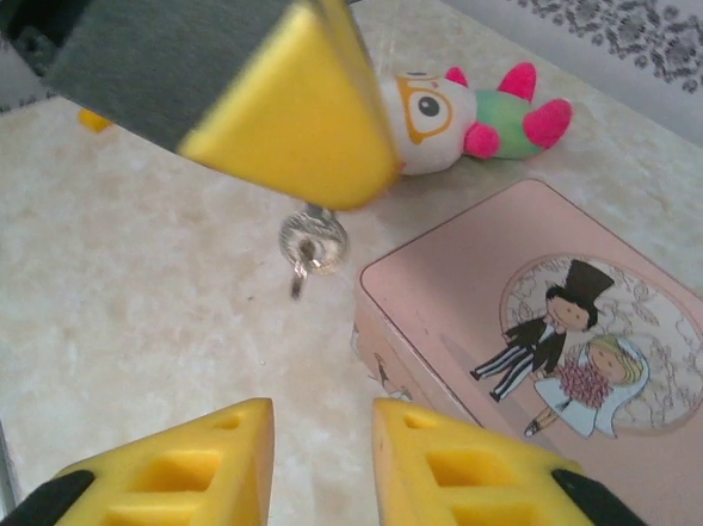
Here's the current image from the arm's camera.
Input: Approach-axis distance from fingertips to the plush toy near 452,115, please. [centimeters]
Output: 37.4 cm
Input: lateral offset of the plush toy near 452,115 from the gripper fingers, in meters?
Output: right 0.123 m
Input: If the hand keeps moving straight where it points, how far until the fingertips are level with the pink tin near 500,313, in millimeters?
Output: 171 mm
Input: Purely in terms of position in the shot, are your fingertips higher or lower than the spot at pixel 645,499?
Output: higher
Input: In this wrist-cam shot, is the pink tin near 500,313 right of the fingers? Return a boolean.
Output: true
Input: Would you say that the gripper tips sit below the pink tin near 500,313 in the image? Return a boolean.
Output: true
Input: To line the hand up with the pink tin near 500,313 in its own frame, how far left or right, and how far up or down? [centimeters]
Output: right 11.0 cm, down 9.0 cm
